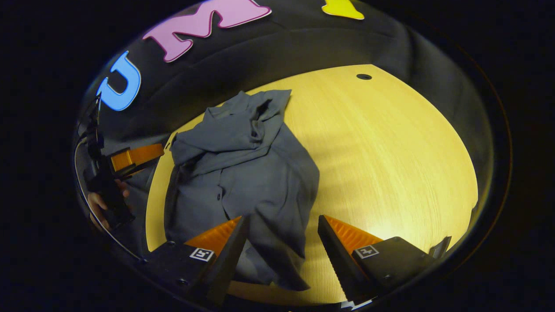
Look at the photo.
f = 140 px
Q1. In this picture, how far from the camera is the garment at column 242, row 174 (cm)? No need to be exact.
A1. 28 cm.

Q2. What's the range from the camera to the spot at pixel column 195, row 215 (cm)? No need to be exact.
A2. 26 cm.

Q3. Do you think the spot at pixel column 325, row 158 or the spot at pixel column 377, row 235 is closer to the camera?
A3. The spot at pixel column 377, row 235.

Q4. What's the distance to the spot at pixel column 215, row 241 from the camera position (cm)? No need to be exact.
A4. 8 cm.

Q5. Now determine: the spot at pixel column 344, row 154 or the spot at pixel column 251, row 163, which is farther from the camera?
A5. The spot at pixel column 251, row 163.

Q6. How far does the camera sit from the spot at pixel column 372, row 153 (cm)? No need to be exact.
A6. 21 cm.

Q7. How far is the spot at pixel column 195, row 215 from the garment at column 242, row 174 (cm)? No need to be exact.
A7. 17 cm.

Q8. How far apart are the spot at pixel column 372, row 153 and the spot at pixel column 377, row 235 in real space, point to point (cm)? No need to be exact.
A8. 16 cm.

